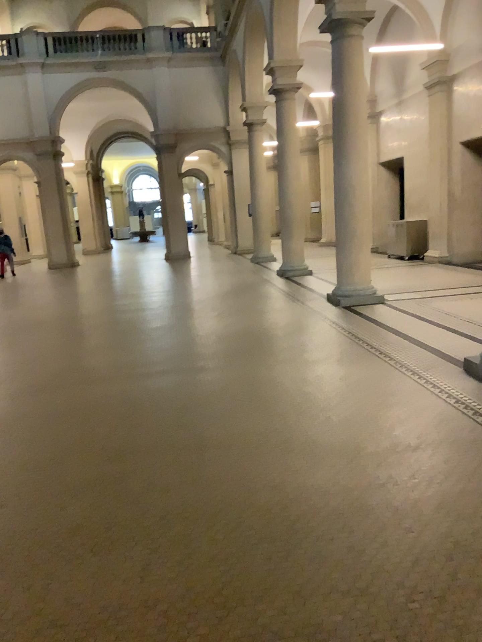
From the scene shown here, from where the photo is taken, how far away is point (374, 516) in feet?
8.86

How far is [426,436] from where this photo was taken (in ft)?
11.6

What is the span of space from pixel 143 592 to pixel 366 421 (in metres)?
2.11

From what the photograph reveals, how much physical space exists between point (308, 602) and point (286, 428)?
1724mm

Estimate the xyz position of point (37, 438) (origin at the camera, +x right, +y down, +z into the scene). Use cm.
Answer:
(-149, 92, 395)

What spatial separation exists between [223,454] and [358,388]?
153 centimetres

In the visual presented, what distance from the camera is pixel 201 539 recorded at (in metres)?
2.60

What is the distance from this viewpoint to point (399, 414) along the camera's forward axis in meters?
3.94

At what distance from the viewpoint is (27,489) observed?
321 cm

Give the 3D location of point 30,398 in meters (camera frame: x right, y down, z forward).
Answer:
(-1.89, 0.77, 4.83)

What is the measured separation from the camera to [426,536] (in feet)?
8.24

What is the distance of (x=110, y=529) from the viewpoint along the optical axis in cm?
273

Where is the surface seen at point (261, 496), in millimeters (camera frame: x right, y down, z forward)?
(117, 1012, 2959)

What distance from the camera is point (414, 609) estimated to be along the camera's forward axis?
81.5 inches

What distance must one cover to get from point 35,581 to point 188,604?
716 millimetres

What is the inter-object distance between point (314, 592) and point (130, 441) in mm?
1955

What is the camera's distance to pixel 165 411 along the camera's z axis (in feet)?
14.3
